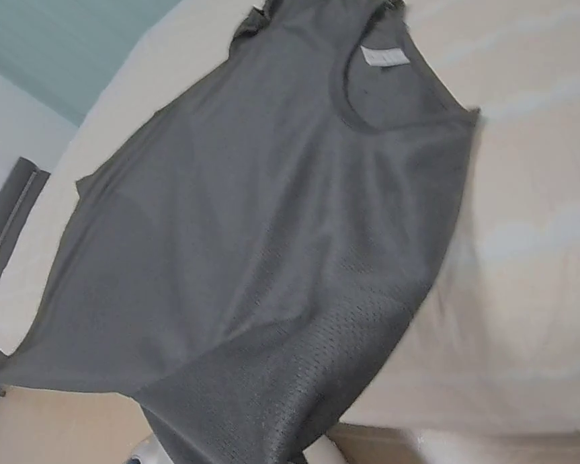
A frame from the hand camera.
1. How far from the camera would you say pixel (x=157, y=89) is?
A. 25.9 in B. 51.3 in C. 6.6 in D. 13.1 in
A
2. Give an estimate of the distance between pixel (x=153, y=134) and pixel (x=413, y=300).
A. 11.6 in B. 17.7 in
B
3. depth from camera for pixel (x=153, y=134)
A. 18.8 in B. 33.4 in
A
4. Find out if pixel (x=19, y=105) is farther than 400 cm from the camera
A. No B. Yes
A
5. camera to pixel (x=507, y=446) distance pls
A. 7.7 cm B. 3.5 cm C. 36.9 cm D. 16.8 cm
C
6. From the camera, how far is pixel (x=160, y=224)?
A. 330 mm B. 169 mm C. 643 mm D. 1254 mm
A
